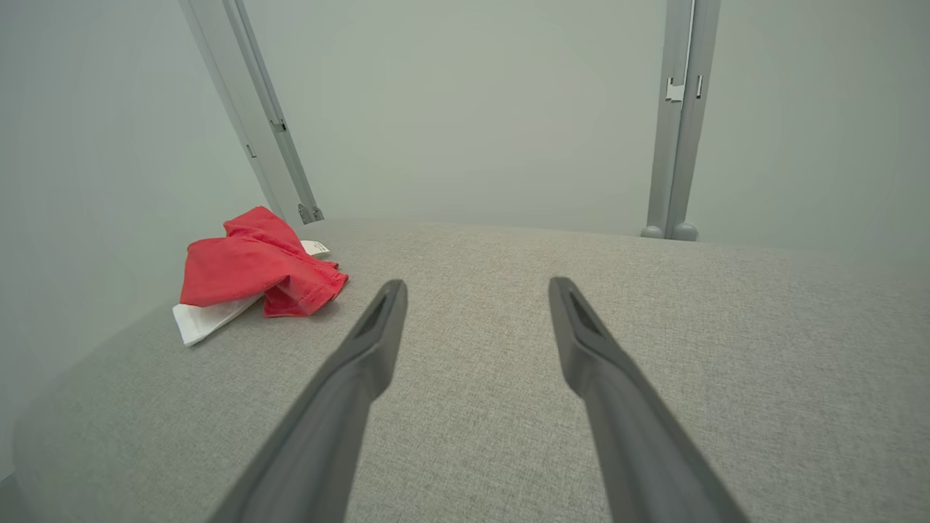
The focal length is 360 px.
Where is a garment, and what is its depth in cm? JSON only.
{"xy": [247, 264], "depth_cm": 36.6}
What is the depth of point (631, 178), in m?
0.653
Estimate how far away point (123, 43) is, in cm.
66.2
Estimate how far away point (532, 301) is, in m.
0.325
